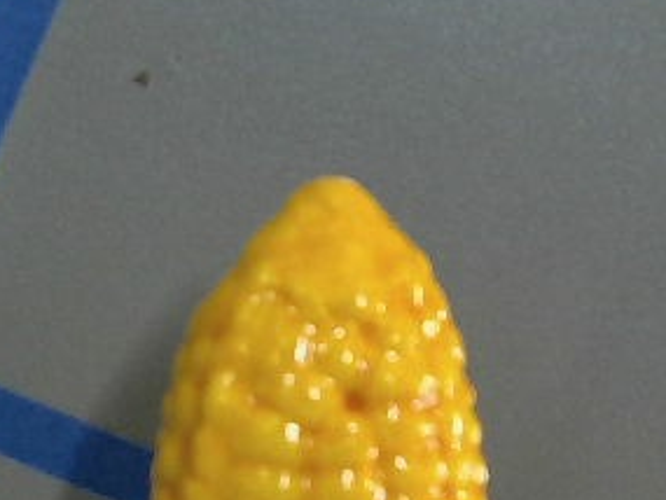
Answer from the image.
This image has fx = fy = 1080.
Prompt: Compute the depth of the point at column 199, row 19 in camera coordinates. Roughly is fine.
Response: Approx. 0.16 m.

Prompt: What's farther from the viewpoint: the point at column 372, row 358 or the point at column 248, row 125?
Response: The point at column 248, row 125.

Prompt: How far do you reckon the point at column 604, row 487 is from the point at column 199, row 19? Roughly is fine.
Response: Approx. 0.10 m.

Prompt: Would the point at column 129, row 134 be more than 0.3 m from the camera in this shot?
Response: No.

